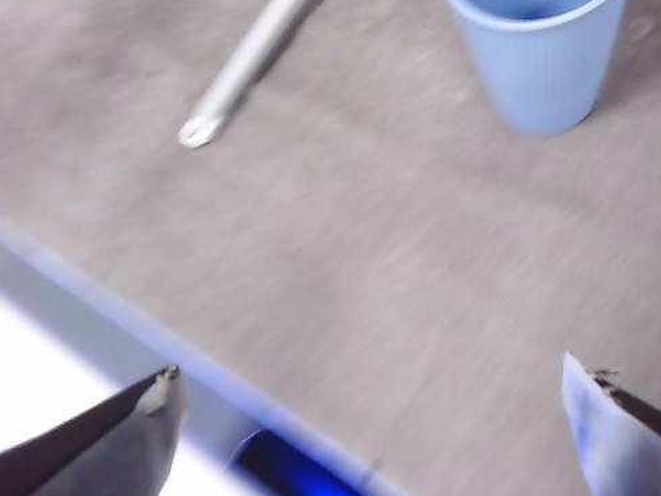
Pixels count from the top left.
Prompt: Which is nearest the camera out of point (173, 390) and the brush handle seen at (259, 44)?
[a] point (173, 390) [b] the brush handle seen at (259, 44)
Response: a

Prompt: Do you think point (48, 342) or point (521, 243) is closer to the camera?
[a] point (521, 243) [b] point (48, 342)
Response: a

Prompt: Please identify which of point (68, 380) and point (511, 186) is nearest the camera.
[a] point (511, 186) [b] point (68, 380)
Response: a

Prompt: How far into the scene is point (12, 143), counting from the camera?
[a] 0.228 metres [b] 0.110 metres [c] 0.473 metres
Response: c

